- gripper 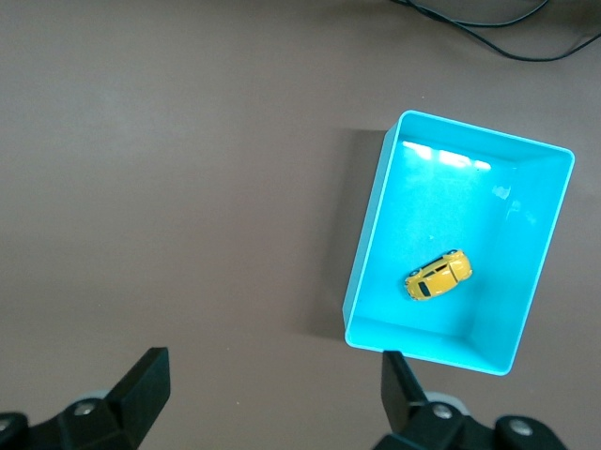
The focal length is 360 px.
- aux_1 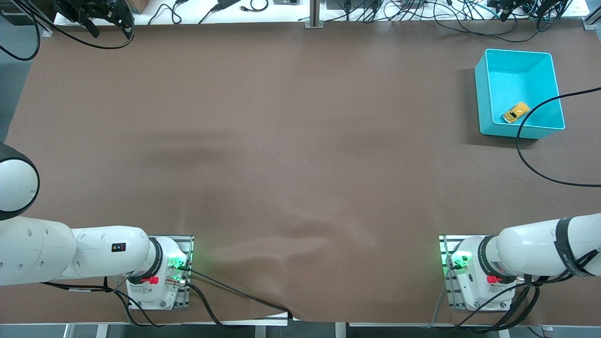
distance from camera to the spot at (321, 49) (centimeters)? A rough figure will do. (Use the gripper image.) 55 cm
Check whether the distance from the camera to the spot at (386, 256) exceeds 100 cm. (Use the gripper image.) no
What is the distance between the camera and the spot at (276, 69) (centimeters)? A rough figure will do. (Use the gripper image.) 55 cm
